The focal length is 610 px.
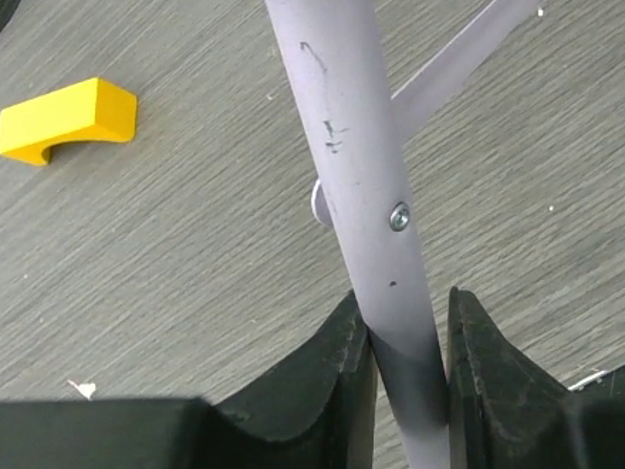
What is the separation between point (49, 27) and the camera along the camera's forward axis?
1.323 ft

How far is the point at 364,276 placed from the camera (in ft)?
0.347

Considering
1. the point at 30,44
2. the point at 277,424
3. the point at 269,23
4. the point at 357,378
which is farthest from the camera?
the point at 30,44

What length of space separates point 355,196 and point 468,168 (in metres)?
0.145

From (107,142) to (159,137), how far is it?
0.039m

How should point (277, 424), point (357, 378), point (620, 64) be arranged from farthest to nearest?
1. point (620, 64)
2. point (357, 378)
3. point (277, 424)

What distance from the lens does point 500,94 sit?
0.745 feet

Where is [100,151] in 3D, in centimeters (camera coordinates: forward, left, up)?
(35.1, 11.1, 4.4)

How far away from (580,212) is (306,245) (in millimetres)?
114

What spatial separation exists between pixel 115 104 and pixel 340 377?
0.273m

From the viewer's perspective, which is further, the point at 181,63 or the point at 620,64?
the point at 181,63

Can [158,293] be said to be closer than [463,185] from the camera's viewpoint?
No

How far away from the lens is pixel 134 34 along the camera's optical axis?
0.356m

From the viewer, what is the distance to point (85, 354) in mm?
325

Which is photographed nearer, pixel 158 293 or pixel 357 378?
pixel 357 378

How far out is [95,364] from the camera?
1.049 ft

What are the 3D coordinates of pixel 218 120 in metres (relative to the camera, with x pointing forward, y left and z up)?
(0.308, 0.044, 0.055)

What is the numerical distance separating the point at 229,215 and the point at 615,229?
170 millimetres

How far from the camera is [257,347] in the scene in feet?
0.878

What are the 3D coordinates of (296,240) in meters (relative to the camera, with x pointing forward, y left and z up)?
(0.267, 0.006, -0.003)

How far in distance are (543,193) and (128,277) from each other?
0.675ft

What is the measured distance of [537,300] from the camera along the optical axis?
0.670 feet

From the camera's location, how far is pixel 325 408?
3.26 inches
